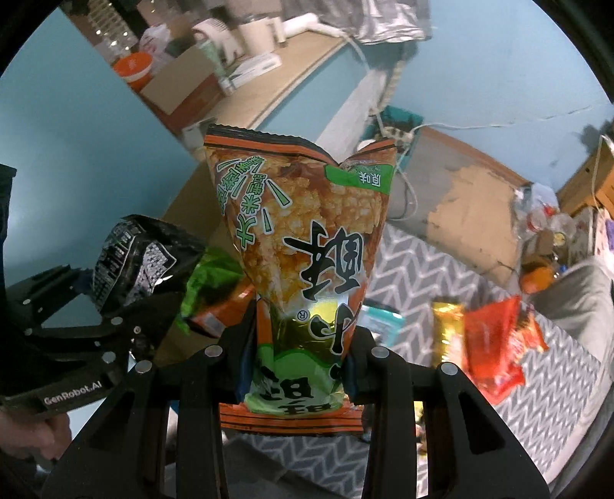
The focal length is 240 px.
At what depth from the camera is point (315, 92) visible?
57.5 cm

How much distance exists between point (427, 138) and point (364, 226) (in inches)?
54.91

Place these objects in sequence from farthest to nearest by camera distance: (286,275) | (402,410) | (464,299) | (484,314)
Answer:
1. (464,299)
2. (484,314)
3. (286,275)
4. (402,410)

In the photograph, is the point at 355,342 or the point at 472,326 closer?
the point at 355,342

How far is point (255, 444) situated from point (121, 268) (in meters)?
0.311

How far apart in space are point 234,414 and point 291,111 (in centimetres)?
62.0

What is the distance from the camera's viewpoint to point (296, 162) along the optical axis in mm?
79

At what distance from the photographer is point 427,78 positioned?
767 mm

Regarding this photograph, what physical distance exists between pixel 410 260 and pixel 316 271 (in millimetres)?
265

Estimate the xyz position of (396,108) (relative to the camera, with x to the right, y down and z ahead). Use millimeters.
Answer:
(549, -777, 1049)

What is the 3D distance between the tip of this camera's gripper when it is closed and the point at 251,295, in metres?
0.139

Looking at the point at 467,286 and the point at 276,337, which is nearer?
the point at 276,337

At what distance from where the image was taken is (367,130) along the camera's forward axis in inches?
42.24

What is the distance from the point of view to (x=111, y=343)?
8.0 centimetres

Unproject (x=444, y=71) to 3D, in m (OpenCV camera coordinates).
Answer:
(0.657, -0.796, 0.672)

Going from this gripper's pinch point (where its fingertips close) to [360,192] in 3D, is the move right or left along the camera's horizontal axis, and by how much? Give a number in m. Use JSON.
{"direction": "right", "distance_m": 0.020}

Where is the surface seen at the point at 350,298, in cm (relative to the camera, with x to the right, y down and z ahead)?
(1.8, 1.7, 7.7)

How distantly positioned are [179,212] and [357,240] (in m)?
0.300

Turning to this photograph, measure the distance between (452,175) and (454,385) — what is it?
1.292 m

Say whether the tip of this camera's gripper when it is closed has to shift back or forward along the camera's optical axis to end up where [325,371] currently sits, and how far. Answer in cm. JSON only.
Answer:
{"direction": "back", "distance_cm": 5.1}

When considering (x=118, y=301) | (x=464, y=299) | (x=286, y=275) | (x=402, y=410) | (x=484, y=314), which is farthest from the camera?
(x=464, y=299)

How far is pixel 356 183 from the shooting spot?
7.7 centimetres

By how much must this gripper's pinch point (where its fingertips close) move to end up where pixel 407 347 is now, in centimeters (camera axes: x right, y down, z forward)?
(14.0, 8.9, 13.1)

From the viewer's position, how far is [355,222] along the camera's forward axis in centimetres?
7.5

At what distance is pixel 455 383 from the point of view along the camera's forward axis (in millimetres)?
54

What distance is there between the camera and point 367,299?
0.294 m

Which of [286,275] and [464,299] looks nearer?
[286,275]
